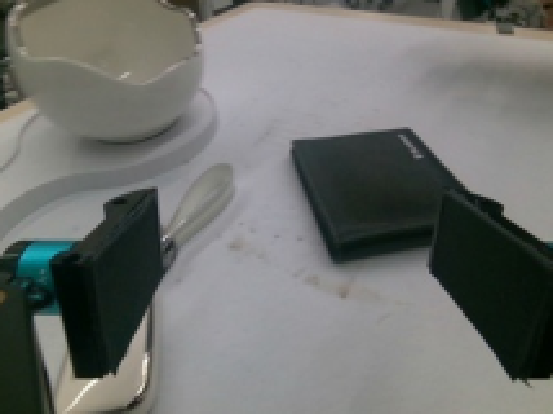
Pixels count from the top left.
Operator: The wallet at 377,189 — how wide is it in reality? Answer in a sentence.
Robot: I'd put it at 97 mm.
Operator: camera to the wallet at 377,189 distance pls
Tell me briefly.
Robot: Looks like 236 mm.
